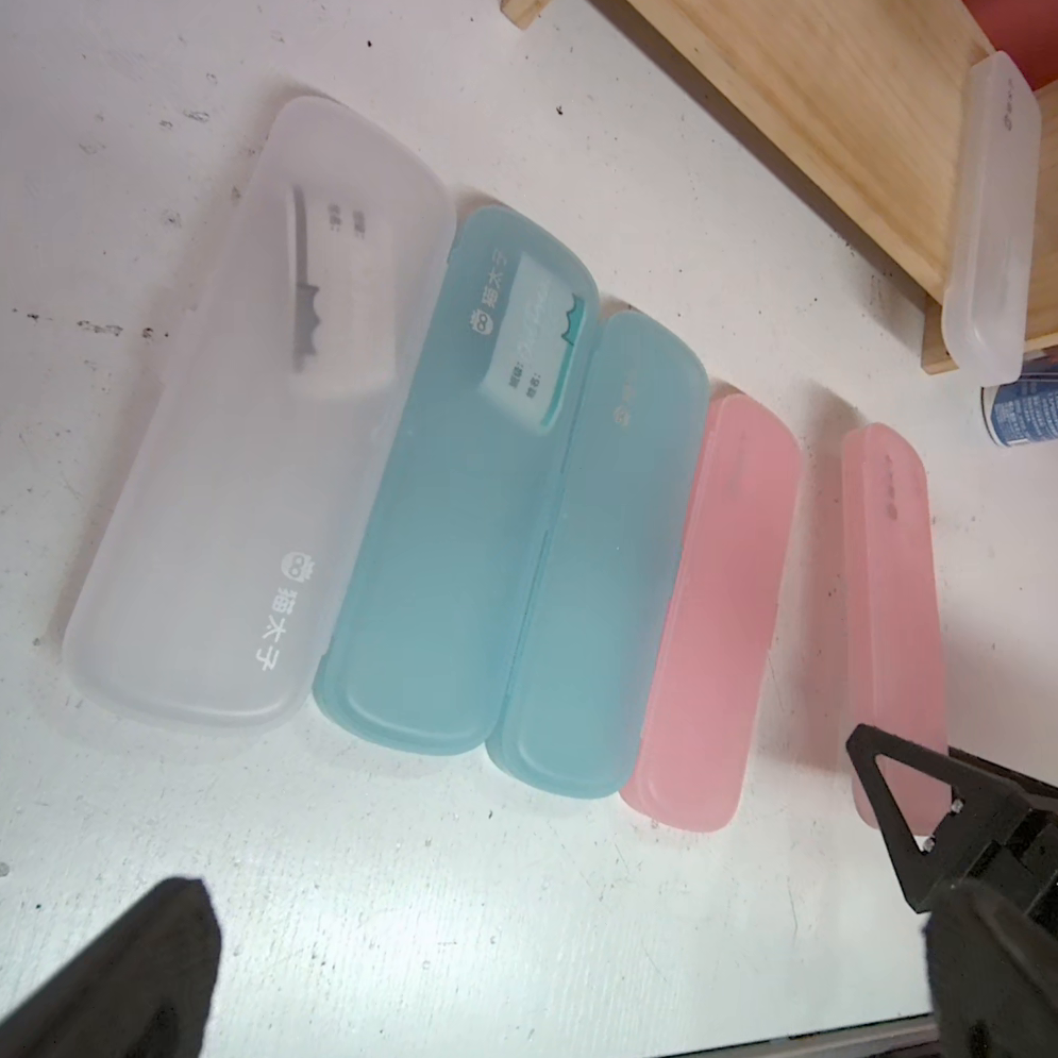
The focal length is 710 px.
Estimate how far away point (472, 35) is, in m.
0.327
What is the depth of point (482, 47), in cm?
33.0
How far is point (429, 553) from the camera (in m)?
0.284
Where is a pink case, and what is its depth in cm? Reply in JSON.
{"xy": [682, 789], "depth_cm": 35.6}
